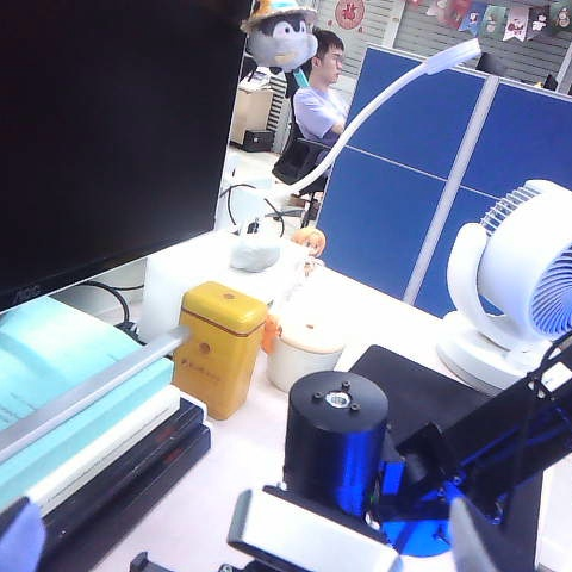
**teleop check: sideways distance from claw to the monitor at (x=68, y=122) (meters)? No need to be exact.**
left by 0.15 m

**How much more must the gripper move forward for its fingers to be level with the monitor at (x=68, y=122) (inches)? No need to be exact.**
approx. 13 in

